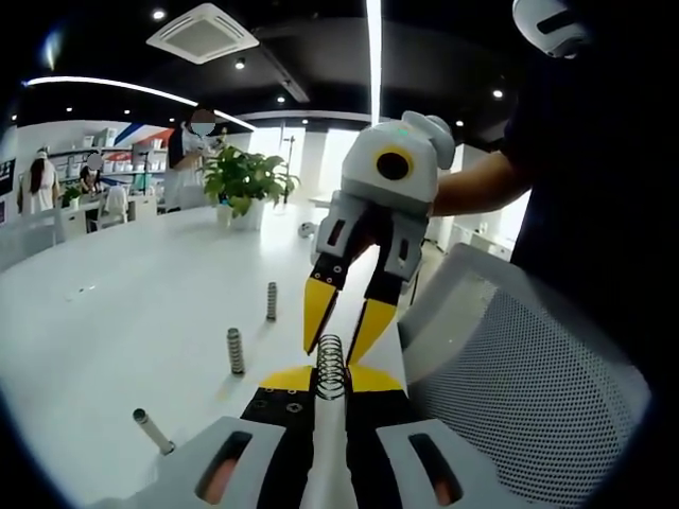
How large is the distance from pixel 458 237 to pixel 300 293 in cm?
451.4

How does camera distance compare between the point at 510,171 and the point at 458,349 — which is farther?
the point at 510,171

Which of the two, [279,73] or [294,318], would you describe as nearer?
[294,318]

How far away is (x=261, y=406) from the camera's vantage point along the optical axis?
0.215 ft

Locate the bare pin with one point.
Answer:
(152, 429)

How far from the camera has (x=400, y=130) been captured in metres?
0.134

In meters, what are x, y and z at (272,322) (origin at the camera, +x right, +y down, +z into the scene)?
(-0.091, 0.087, 0.306)

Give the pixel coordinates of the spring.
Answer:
(330,365)

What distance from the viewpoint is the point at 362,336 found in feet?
0.434

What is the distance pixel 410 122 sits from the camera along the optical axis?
150 mm

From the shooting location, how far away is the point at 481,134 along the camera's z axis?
3503 millimetres

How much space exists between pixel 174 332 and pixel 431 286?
0.385 metres

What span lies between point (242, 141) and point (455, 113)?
15.595 ft

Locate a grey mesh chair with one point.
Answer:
(509, 361)

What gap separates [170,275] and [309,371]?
436mm

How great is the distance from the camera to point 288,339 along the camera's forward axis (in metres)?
0.277

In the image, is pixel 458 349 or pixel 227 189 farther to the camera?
pixel 227 189

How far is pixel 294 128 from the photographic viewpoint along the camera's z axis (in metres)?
4.561

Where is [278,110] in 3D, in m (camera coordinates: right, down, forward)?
(-1.318, -3.523, 4.242)

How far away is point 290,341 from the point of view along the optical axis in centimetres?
27.3
